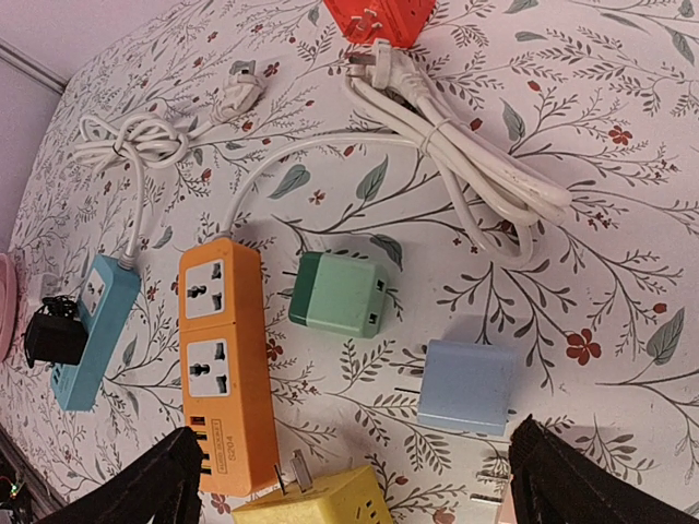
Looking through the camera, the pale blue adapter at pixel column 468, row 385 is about 154 mm away.
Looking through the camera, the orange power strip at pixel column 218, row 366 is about 201 mm away.
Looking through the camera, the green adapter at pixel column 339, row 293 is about 189 mm away.
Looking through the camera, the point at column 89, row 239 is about 352 mm away.
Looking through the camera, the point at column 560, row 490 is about 65 mm away.
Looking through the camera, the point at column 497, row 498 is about 155 mm away.
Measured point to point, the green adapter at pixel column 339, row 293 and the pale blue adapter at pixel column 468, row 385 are 78 mm apart.
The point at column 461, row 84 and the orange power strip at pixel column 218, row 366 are 234 mm apart.
